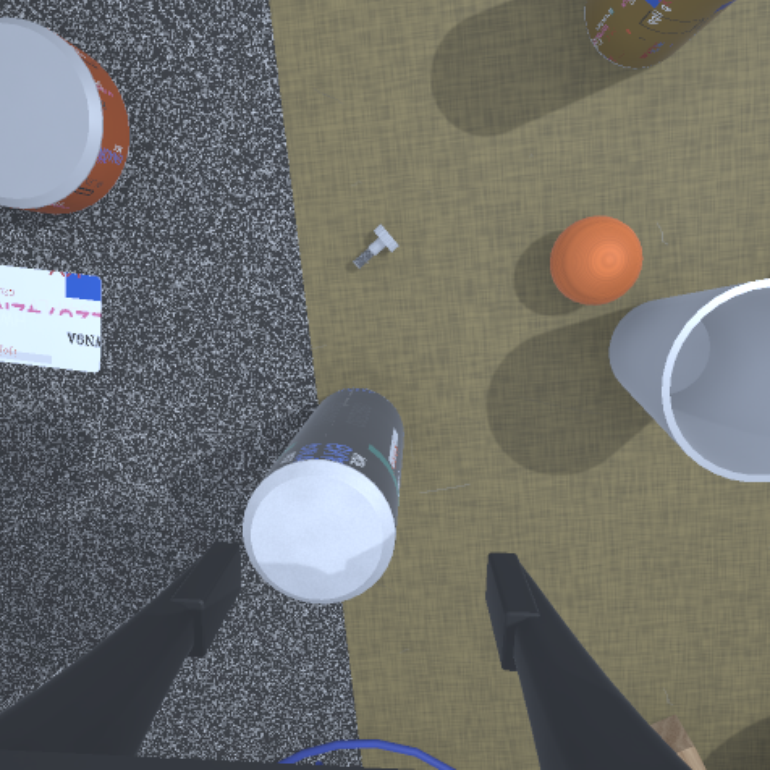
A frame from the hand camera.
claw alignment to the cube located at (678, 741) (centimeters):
right: 16.8, then down: 18.6
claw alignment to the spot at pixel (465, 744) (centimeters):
right: 4.8, then down: 21.0
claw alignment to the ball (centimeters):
right: 9.7, then up: 8.4
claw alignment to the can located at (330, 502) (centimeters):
left: 1.4, then up: 0.3
